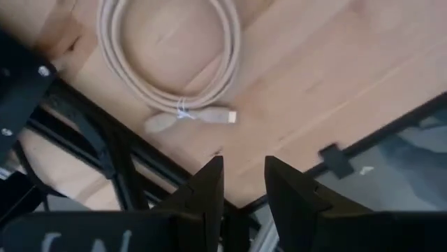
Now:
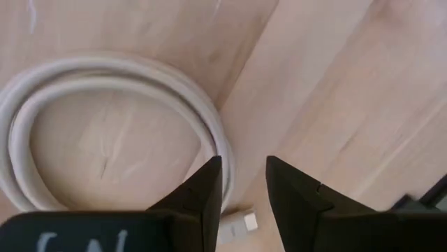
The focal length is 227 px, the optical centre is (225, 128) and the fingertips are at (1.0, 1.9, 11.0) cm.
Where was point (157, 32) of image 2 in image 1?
out of view
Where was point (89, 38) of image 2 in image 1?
out of view
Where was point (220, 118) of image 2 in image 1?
[242, 36]
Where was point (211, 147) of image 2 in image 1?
[229, 57]
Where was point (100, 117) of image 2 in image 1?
[170, 7]
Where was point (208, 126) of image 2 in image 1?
[233, 39]
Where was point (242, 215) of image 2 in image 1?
[228, 110]
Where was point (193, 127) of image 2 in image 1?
[225, 36]
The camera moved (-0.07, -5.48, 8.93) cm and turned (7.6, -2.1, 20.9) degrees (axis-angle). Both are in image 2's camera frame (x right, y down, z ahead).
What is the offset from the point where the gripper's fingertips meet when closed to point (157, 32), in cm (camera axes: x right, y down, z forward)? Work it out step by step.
Match in image 1: out of view, so can't triangulate
Depth by eye ~ 11.5 cm
Right of the camera = (x - centre x) * depth / focal length = (157 - 225) * 11.5 / 227 = -3.4 cm
Down from the camera = (y - centre y) * depth / focal length = (32 - 128) * 11.5 / 227 = -4.9 cm
From the fingertips = (right, down, depth) - fingertips = (-3.4, -4.9, 11.5) - (1.0, 1.9, 11.0) = (-4.4, -6.8, 0.5) cm
Between the fingers? no
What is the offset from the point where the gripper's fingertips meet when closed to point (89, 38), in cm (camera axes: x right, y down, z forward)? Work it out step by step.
Match in image 1: out of view, so can't triangulate
Depth by eye ~ 11.2 cm
Right of the camera = (x - centre x) * depth / focal length = (89 - 225) * 11.2 / 227 = -6.7 cm
Down from the camera = (y - centre y) * depth / focal length = (38 - 128) * 11.2 / 227 = -4.4 cm
From the fingertips = (right, down, depth) - fingertips = (-6.7, -4.4, 11.2) - (1.0, 1.9, 11.0) = (-7.7, -6.3, 0.2) cm
Between the fingers? no
